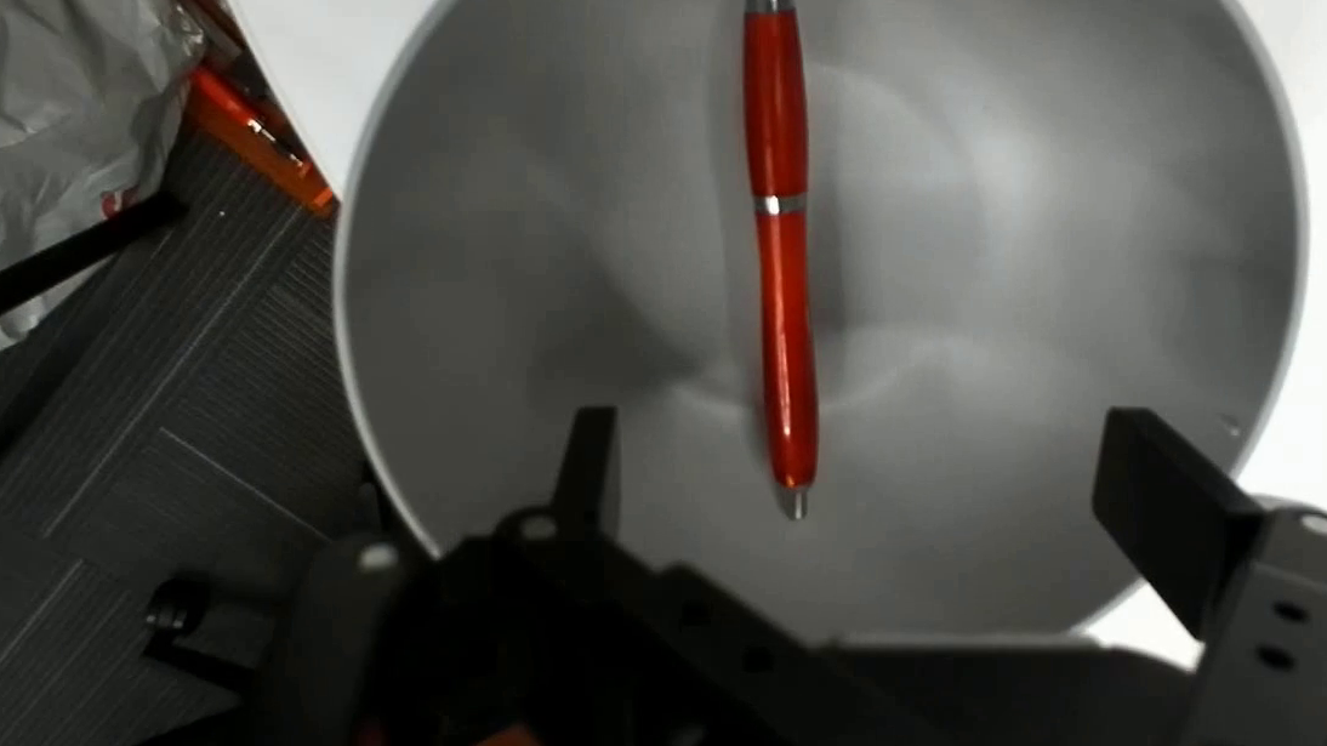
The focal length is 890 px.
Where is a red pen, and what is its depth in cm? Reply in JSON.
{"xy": [775, 78], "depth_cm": 18.7}
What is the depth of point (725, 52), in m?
0.196
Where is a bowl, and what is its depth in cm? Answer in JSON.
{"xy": [1055, 208], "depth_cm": 20.8}
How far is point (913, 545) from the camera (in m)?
0.220
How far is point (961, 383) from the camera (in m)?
0.229
